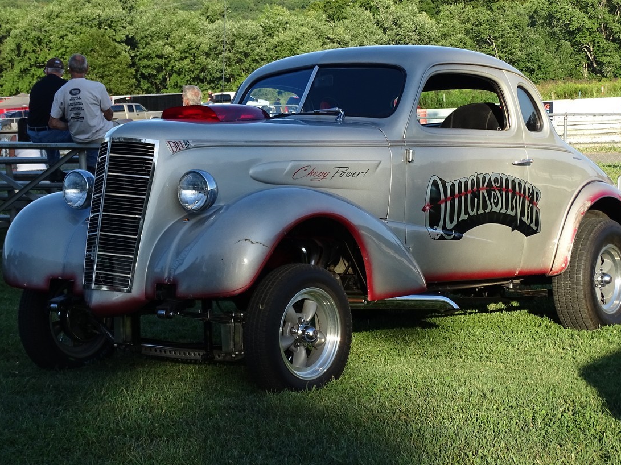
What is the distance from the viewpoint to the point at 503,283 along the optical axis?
19.7ft

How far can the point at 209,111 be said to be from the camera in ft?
15.5

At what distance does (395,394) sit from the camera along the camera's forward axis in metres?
4.34

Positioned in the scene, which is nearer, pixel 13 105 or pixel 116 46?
pixel 13 105

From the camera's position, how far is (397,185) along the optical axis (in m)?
5.07

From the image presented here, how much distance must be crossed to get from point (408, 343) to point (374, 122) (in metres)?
1.50

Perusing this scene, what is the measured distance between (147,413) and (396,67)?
2718 mm

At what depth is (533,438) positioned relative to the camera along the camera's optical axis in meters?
3.70

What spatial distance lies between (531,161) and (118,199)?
2996mm

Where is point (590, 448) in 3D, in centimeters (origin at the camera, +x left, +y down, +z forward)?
(-118, 91, 358)

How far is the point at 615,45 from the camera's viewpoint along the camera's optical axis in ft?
208

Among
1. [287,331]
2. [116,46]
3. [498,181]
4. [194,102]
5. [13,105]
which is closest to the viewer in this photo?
[287,331]

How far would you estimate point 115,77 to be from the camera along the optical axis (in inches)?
2762

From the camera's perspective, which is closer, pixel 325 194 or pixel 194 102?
pixel 325 194

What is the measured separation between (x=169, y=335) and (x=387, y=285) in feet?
6.18

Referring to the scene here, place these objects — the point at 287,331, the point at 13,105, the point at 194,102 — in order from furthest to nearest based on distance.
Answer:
the point at 13,105 > the point at 194,102 > the point at 287,331

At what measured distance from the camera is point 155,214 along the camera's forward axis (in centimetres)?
422

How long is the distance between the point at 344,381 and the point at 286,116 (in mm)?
1809

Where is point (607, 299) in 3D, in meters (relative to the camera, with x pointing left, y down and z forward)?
(-2.22, 0.51, 6.38)

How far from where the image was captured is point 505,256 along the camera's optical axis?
18.9 ft

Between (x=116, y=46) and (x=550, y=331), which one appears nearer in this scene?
(x=550, y=331)

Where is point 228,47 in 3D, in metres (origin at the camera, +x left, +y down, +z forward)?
(6.65, -15.04, 68.92)

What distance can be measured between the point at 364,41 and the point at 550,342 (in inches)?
2447
